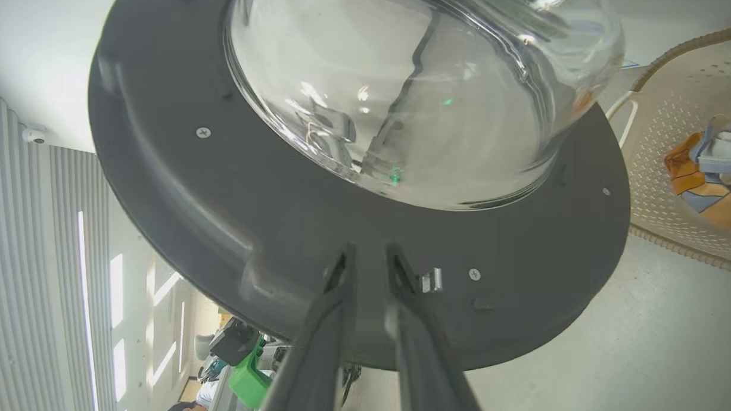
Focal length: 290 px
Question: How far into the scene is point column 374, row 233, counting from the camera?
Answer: about 11.8 cm

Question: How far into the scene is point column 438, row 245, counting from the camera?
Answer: about 12.3 cm

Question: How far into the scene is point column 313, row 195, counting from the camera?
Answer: about 11.5 cm

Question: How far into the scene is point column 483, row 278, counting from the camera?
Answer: about 12.3 cm

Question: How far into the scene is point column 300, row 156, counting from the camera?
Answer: about 12.3 cm

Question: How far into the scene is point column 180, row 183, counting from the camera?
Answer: about 9.8 cm

